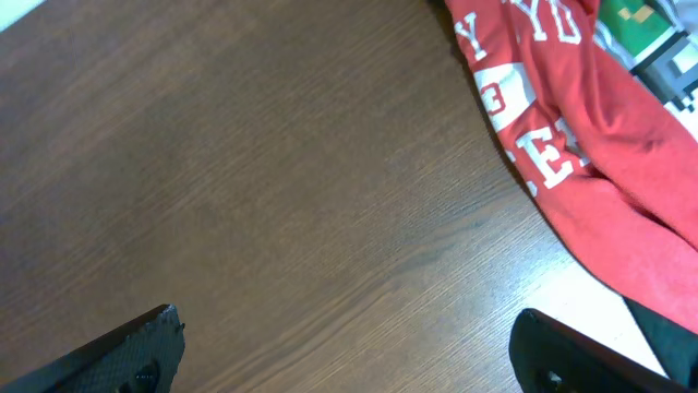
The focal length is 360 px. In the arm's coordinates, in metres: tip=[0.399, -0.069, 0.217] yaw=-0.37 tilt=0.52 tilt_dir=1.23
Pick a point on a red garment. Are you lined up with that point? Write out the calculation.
Red garment: pixel (616, 201)
Spot straight below the gripper: (351, 255)
Error right in the picture ≈ 0.226 m
Error up in the picture ≈ 0.049 m
Picture right, in the arm's axes = (cos(yaw), sin(yaw)) = (cos(-0.37), sin(-0.37)) = (0.932, -0.362)
Picture up, in the arm's axes = (-sin(yaw), cos(yaw)) = (0.362, 0.932)
Move = error right * picture right + error up * picture up = 0.226 * (0.932, -0.362) + 0.049 * (0.362, 0.932) = (0.228, -0.036) m
Goal = tip + move = (0.399, -0.069) + (0.228, -0.036) = (0.627, -0.105) m
Length of the move = sqrt(0.228^2 + (-0.036)^2) = 0.231 m
Lined up (within 0.02 m)? 0.231 >= 0.02, so no
